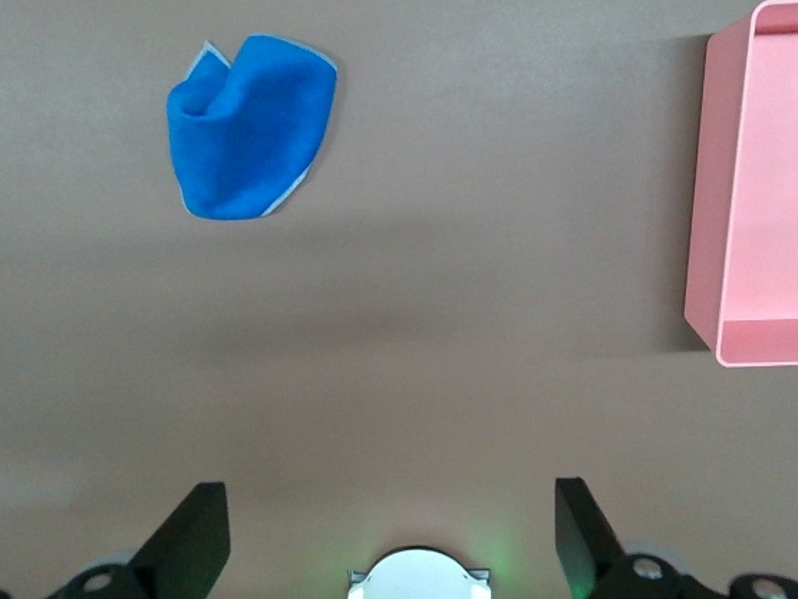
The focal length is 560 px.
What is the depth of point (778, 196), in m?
0.578
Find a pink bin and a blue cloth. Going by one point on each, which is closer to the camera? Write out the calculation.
Pink bin: at (787, 286), depth ~ 60.3 cm
Blue cloth: at (247, 118), depth ~ 52.0 cm
Compare the depths: 52.0 < 60.3
Closer to the camera: blue cloth
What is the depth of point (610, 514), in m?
0.693
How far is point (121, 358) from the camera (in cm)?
65.8
